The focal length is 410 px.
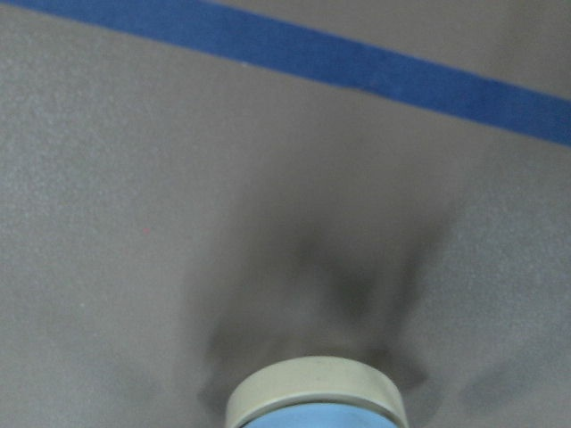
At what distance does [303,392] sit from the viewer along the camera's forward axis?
13.3 centimetres

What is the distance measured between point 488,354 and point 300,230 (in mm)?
94

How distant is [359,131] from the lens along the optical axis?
4.29 inches

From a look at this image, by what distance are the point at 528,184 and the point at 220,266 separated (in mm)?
95

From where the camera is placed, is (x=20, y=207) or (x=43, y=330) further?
(x=43, y=330)

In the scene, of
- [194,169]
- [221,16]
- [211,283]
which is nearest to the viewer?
[221,16]

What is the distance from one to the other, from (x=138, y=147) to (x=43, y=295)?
0.068 m

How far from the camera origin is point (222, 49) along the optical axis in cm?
9.8

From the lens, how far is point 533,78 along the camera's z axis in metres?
0.102

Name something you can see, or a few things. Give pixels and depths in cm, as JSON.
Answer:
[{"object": "bell", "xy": [317, 397], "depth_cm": 13.1}]

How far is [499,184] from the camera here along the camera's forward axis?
11.8 centimetres

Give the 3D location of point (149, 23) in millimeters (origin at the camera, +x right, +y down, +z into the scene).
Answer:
(-31, -44, 94)

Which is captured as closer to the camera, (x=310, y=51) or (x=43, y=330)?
(x=310, y=51)

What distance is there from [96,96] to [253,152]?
0.041 meters

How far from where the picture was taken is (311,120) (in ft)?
0.351

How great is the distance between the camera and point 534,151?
4.43 inches

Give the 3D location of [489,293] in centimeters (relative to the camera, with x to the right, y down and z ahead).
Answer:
(7.0, 2.7, 14.1)

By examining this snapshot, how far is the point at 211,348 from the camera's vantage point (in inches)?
6.07
